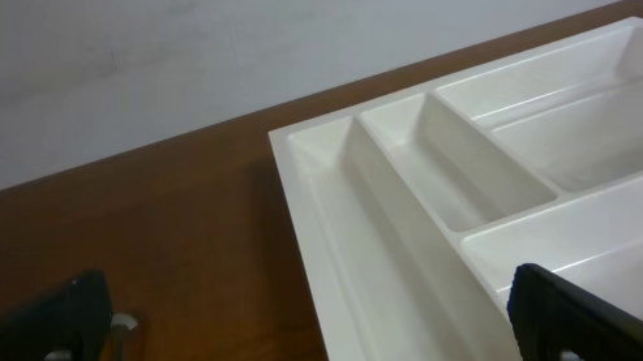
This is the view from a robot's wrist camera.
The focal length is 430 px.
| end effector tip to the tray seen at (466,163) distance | 12.5 inches |
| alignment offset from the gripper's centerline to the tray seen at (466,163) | 5.4 inches to the right; 4.5 inches down |
